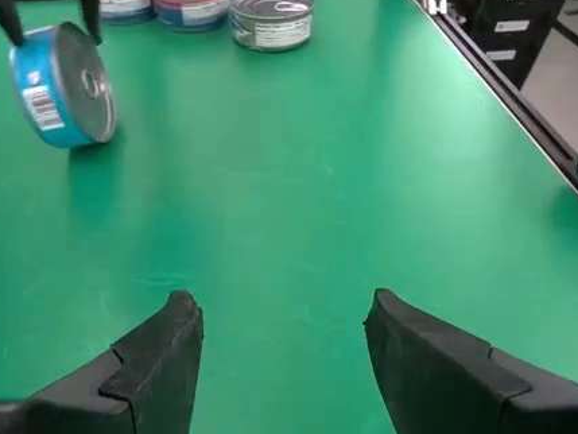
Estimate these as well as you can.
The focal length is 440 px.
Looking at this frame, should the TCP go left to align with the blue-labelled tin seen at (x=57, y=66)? Yep.
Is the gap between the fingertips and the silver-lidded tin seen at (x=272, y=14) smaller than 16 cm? Nope.
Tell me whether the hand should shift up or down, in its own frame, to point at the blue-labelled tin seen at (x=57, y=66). Up.
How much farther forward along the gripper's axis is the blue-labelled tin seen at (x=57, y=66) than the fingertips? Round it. 21 cm.
